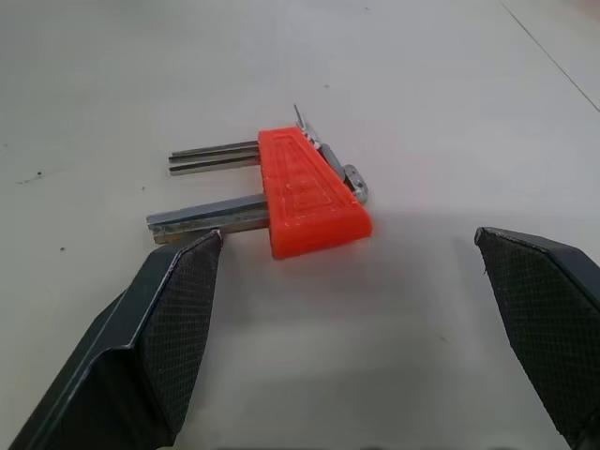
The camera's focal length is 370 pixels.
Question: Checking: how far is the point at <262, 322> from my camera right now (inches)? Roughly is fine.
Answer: The point at <262, 322> sits about 4 in away.

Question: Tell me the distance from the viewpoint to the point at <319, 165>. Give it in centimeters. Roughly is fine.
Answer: Looks like 11 cm.

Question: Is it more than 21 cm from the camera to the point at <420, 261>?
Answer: no

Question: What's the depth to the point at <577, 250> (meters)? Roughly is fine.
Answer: Close to 0.07 m.

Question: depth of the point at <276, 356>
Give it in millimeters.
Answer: Roughly 91 mm.

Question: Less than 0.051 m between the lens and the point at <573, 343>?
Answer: no

